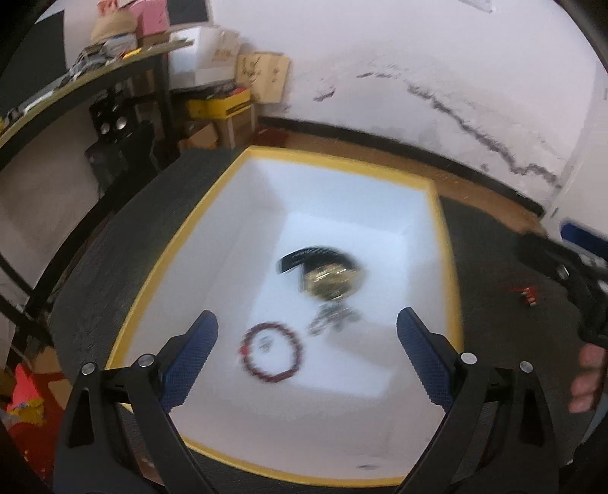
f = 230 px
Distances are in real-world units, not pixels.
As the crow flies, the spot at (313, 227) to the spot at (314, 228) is 0.3 cm.
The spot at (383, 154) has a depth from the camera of 143.3 cm.
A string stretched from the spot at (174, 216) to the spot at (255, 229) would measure 15.0 cm.
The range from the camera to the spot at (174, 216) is 34.8 cm.
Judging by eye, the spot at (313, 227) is 34.0 cm from the camera.
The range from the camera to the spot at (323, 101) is 133.6 cm.
